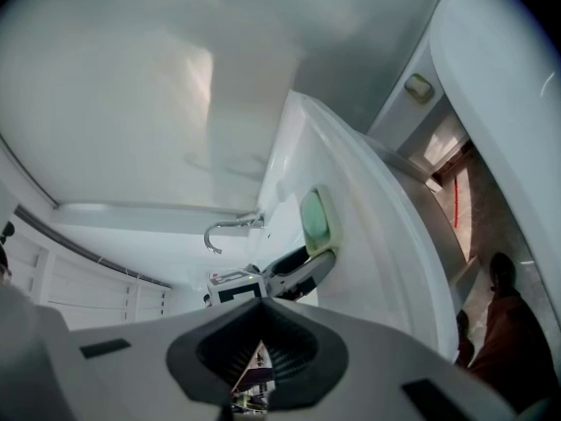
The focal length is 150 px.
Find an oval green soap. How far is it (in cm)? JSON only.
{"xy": [313, 214], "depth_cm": 26.0}
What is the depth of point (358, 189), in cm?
17.4
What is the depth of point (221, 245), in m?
1.050
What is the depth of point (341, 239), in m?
0.216
